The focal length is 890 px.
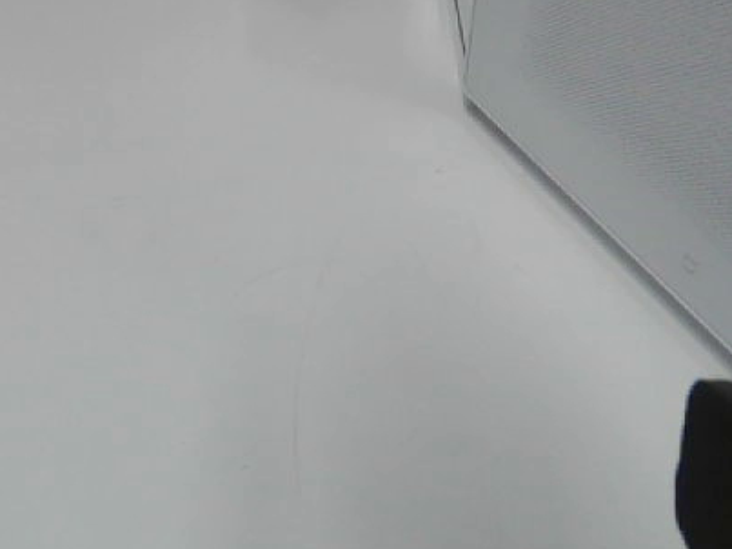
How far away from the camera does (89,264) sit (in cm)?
45.8

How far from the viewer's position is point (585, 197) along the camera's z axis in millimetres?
464

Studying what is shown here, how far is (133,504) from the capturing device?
377 millimetres

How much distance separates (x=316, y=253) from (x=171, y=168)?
0.348 feet

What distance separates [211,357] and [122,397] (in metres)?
0.044

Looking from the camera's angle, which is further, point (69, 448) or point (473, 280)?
point (473, 280)

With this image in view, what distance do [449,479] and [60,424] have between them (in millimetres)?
173

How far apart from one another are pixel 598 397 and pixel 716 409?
0.305 m

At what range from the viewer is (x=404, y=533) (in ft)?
1.215

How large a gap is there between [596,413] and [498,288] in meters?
0.077

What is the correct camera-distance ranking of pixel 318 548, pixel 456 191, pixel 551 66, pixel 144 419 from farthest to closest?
pixel 456 191 > pixel 551 66 > pixel 144 419 > pixel 318 548

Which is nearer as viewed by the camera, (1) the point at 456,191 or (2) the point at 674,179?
(2) the point at 674,179

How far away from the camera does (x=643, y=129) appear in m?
0.404

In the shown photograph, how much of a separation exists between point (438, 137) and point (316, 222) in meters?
0.094

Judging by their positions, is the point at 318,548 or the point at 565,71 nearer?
the point at 318,548

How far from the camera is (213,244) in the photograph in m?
0.466

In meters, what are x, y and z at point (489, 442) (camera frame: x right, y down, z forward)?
(0.053, 0.072, 0.396)

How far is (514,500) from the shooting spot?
380 millimetres

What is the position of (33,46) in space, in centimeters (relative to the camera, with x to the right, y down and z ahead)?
(-21.9, -15.0, 57.3)

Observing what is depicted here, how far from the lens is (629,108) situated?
40.6cm

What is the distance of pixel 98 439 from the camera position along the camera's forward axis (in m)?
0.396

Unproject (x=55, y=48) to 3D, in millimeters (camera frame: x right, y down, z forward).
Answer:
(-204, -148, 571)

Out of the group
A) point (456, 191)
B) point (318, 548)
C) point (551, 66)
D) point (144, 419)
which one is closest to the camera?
point (318, 548)
